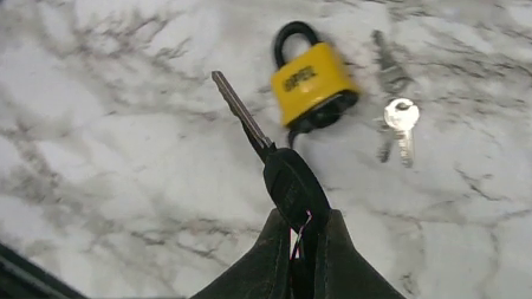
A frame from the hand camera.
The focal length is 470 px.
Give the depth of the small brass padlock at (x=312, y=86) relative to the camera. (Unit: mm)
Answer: about 266 mm
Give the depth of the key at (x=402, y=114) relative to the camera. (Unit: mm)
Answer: about 278 mm
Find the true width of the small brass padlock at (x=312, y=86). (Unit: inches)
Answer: about 1.7 in
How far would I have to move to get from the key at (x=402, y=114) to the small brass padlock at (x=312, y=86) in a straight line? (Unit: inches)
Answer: about 2.2 in
